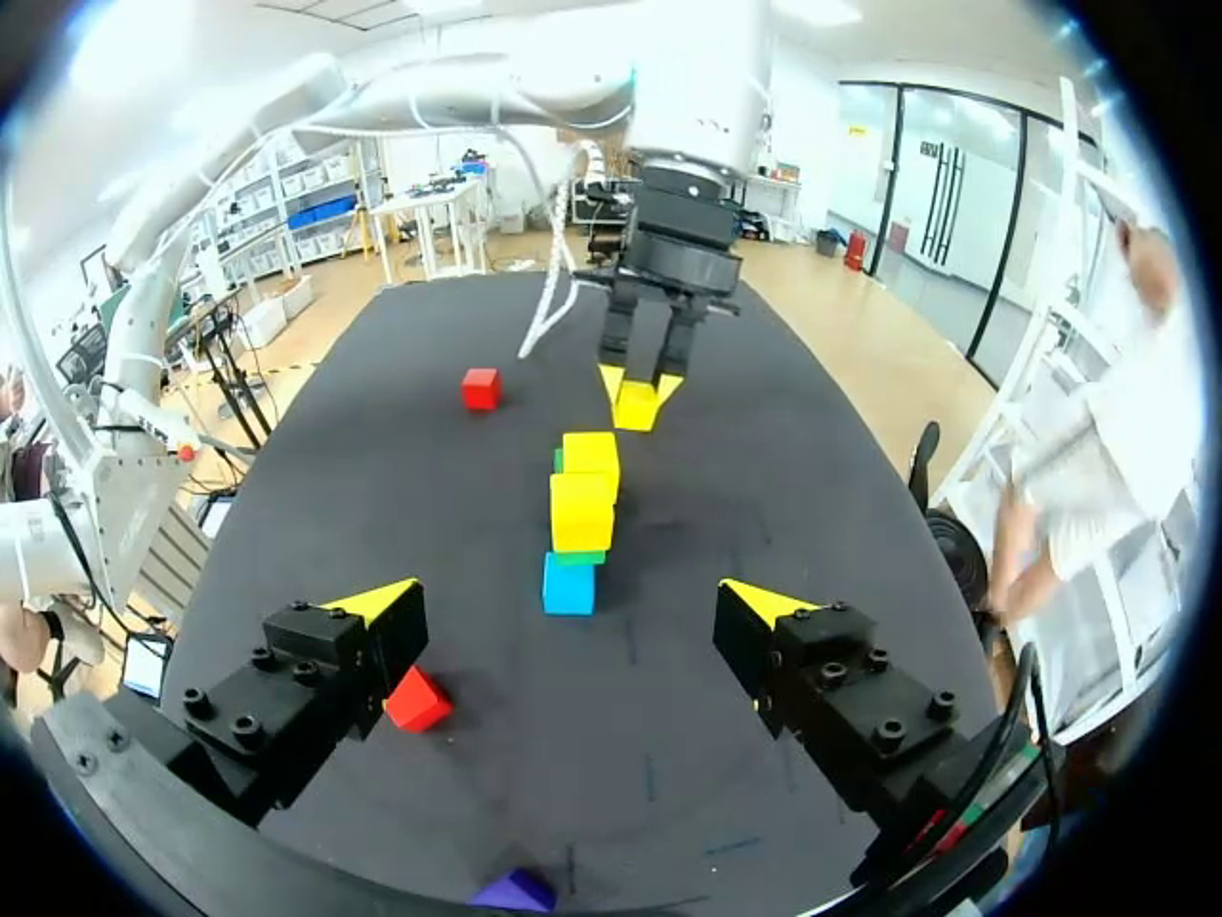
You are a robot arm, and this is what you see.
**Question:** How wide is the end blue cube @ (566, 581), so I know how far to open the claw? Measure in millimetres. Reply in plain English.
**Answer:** To grasp the end blue cube @ (566, 581), the gripper must open about 30 millimetres.

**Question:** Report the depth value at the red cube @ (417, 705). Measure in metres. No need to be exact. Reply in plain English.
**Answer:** The red cube @ (417, 705) sits 0.17 metres from the camera.

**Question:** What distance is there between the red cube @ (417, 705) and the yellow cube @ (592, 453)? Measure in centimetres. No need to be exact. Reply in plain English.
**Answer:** Going straight from the red cube @ (417, 705) to the yellow cube @ (592, 453) covers 17 centimetres.

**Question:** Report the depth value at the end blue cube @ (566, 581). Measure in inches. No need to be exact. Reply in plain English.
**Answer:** The estimated depth of the end blue cube @ (566, 581) from the camera is 9 inches.

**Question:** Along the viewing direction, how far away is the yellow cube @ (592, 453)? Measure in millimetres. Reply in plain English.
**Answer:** Along the camera's viewing axis, the yellow cube @ (592, 453) is 221 millimetres out.

